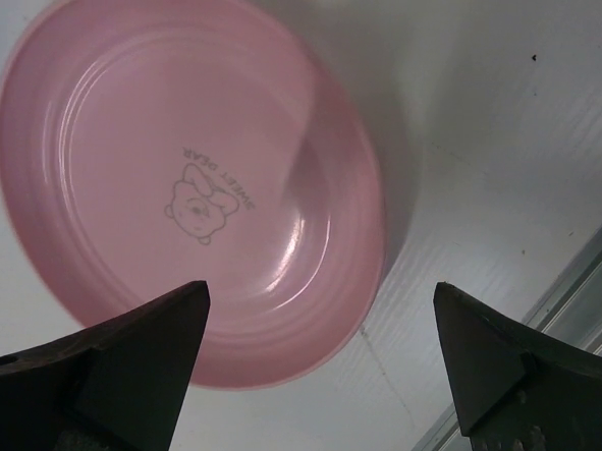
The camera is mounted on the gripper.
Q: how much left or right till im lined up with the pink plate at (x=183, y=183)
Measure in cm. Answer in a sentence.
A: For the fingers to line up with the pink plate at (x=183, y=183), the hand should shift 7.2 cm to the left.
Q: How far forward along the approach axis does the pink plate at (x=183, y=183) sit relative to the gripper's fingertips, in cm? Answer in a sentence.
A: Counting only the direction the gripper points, the pink plate at (x=183, y=183) is ahead of the jaw tips by 7.1 cm.
